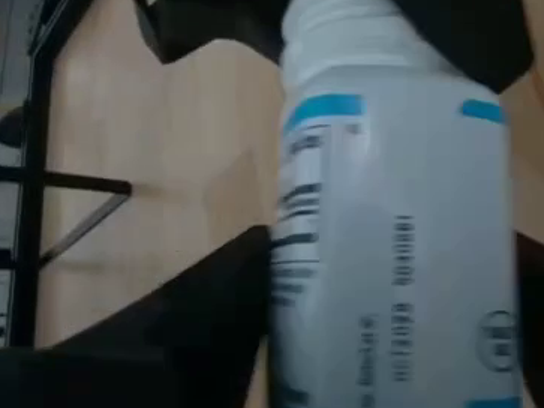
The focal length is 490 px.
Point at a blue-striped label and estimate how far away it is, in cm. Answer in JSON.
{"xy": [325, 105], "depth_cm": 7.9}
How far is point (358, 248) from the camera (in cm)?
7.3
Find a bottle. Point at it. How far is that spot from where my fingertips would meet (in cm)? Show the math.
Where the fingertips would meet: at (380, 249), depth ≈ 11.0 cm
Bottle: at (396, 315), depth ≈ 7.1 cm
Forward = object depth − fingertip depth = 7.1 − 11.0 = -3.9 cm
Right of the fingertips ≈ -0.1 cm
Down from the fingertips ≈ 0.3 cm
Distance = √(forward² + right² + down²) = √((-3.9)² + (-0.1)² + 0.3²) = 3.9 cm
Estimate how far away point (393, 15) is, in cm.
8.7
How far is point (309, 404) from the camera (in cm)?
6.8
